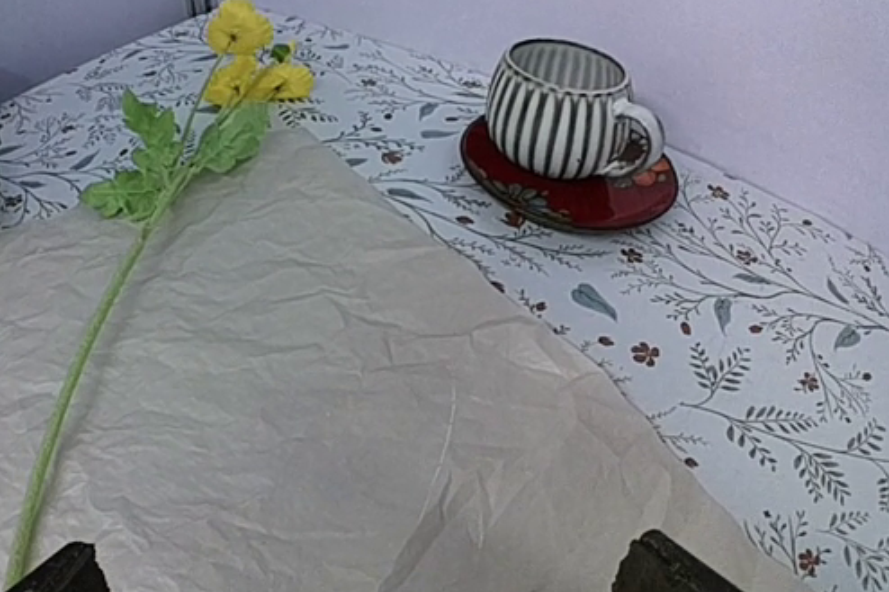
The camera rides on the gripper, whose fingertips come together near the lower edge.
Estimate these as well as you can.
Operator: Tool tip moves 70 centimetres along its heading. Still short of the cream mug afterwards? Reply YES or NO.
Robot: NO
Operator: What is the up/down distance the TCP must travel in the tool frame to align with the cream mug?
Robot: 2.0 centimetres up
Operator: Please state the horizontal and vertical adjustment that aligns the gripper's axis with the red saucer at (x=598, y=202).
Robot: 16.3 centimetres right, then 4.0 centimetres down
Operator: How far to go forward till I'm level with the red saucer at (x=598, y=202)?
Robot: 30.9 centimetres
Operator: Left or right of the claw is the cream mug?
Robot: right
